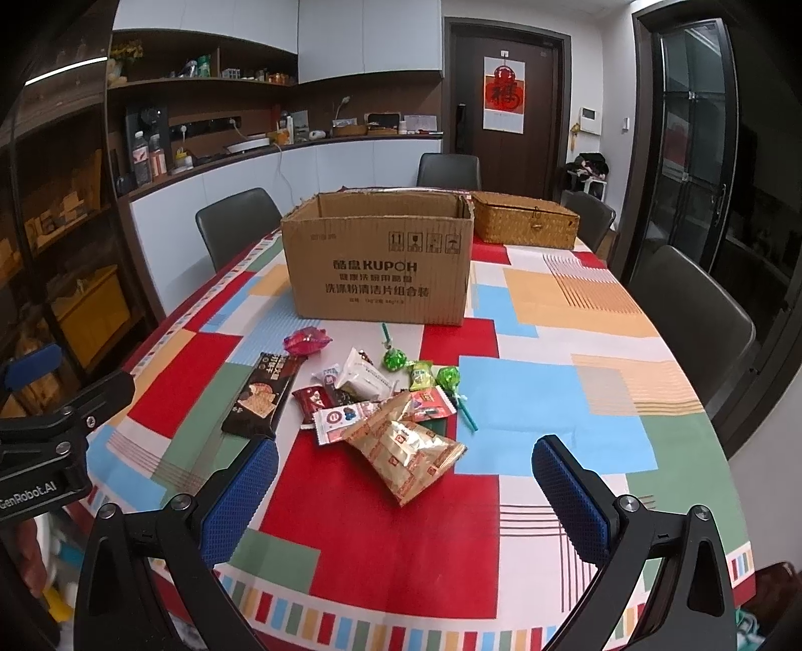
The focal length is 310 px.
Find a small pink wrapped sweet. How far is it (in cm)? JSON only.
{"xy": [307, 342], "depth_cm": 33.6}
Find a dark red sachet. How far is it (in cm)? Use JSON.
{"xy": [314, 399], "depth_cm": 28.9}
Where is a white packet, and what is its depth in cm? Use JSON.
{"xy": [364, 378], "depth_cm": 28.9}
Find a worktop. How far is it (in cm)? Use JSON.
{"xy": [527, 391], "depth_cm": 31.9}
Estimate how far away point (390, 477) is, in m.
0.216
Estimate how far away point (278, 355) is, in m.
0.345
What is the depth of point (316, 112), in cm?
187.6
